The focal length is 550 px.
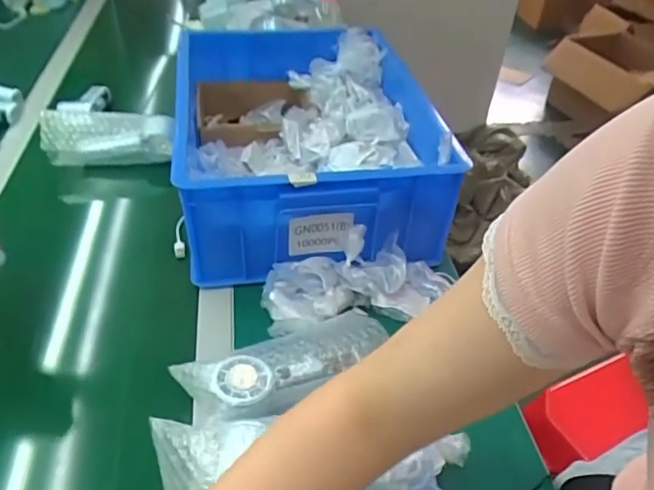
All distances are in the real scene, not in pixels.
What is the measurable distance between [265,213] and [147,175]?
351mm

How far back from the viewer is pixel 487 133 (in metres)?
2.243

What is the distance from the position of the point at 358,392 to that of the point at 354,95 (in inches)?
24.85

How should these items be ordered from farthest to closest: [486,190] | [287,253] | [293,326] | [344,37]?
[486,190]
[344,37]
[287,253]
[293,326]

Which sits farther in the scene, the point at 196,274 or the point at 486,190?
the point at 486,190

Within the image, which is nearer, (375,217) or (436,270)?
(375,217)

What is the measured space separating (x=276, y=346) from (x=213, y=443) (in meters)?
0.114

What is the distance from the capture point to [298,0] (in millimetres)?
1064

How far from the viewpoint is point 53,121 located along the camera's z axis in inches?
32.36

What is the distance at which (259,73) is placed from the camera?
942mm

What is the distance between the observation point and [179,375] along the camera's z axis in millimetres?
533

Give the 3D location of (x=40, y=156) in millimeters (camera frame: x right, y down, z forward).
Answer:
(-446, -138, 849)

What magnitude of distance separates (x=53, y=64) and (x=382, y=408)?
983mm

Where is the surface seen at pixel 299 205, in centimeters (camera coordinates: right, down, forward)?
(-3.0, -4.4, 61.4)

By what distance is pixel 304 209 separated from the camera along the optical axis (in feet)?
2.037

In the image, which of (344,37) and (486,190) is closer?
(344,37)

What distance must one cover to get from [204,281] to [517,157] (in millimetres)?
1830

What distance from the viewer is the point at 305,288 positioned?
2.122ft

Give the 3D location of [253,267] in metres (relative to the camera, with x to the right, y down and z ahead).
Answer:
(-0.091, 0.028, 0.675)

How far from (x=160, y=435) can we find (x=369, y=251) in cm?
33.1

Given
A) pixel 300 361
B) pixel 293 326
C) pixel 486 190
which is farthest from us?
pixel 486 190

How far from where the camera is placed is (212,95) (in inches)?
35.10

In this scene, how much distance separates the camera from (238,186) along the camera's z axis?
0.584m
